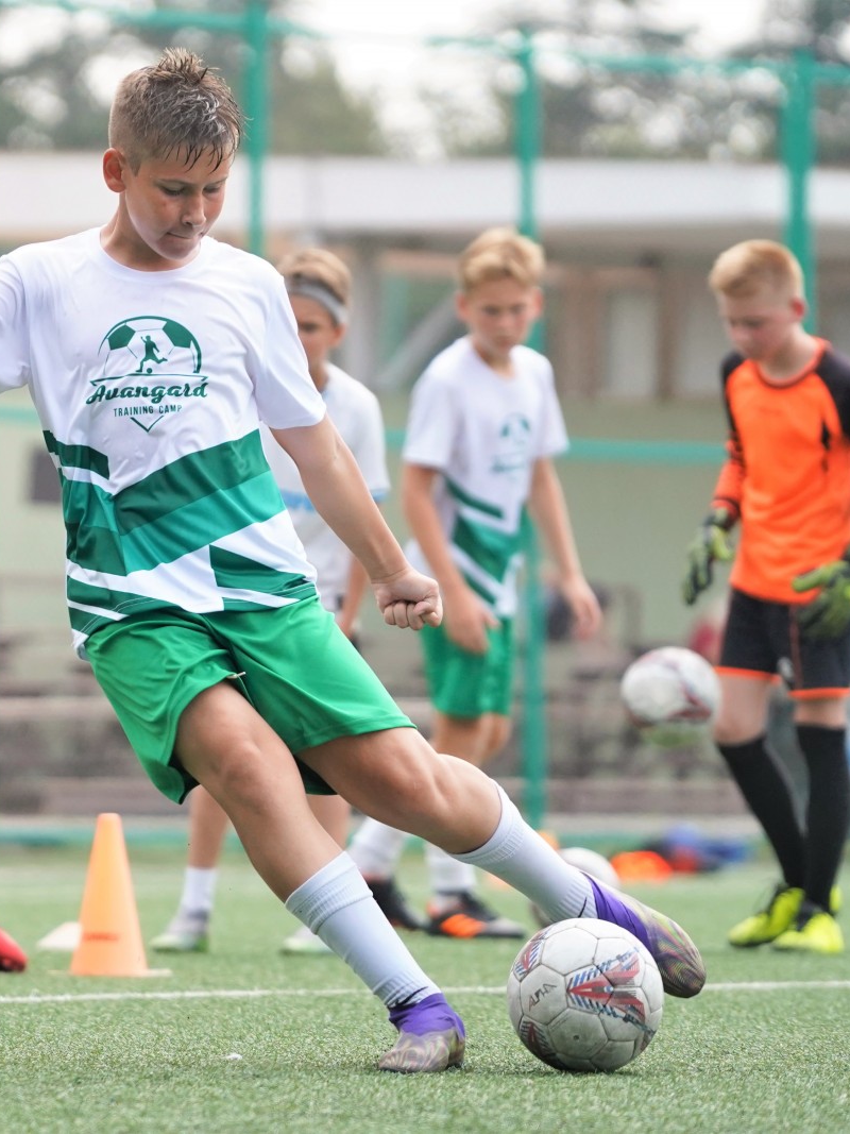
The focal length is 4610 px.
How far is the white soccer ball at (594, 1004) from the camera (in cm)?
787.9
